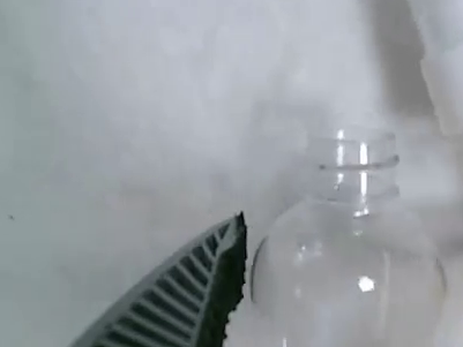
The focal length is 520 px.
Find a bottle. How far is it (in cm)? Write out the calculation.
Position in the image: (348, 278)
Endpoints: (255, 307), (437, 262)
Apparent size = sqrt((437 - 255)^2 + (307 - 262)^2) = 187 px
Real size: about 4.9 cm
Distance = focal length * real size / apparent size = 520 * 4.9 / 187 = 13.6 cm
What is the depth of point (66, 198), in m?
0.146
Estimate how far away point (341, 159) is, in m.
0.131
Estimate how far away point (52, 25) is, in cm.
13.9
